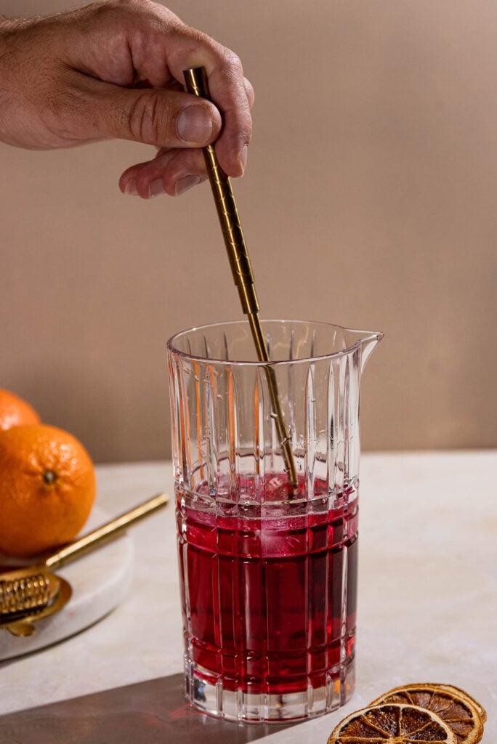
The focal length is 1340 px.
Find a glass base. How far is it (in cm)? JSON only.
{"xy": [268, 701], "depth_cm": 59.8}
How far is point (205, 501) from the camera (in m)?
0.595
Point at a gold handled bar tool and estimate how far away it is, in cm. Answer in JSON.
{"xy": [240, 264], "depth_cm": 59.6}
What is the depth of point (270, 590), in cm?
58.9
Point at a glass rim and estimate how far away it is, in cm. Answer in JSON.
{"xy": [277, 362], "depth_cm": 56.0}
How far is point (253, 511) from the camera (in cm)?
58.2
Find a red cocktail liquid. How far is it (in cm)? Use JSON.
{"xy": [268, 586], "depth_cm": 58.9}
